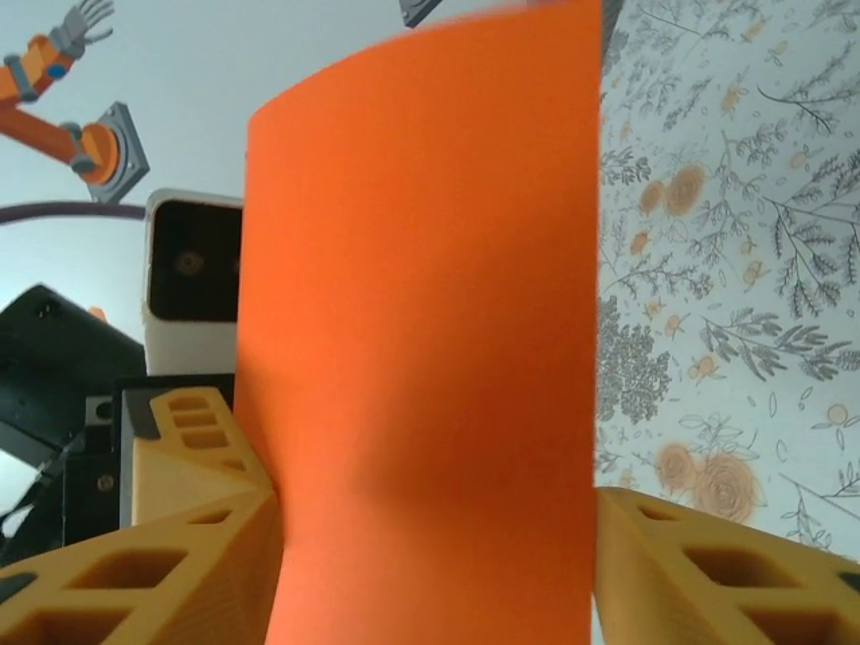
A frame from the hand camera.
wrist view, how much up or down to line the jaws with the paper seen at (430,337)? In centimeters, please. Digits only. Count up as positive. 3.1
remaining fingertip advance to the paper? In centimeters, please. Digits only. 0.8
